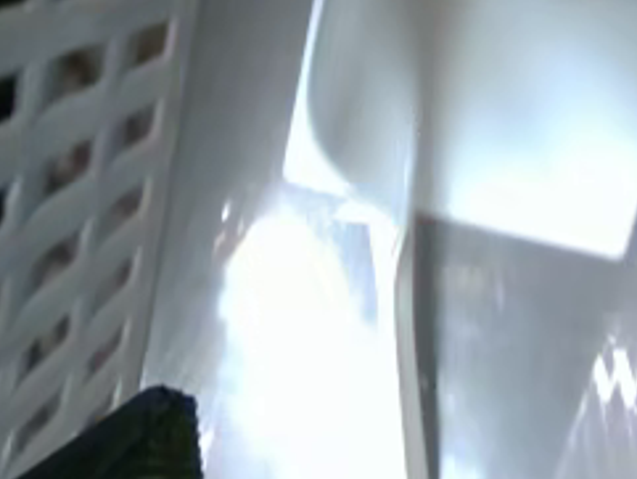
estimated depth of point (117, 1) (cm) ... 11.9
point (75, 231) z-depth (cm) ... 13.1
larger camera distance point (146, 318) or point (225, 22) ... point (146, 318)
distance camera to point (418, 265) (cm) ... 15.4
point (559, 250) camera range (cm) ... 14.8
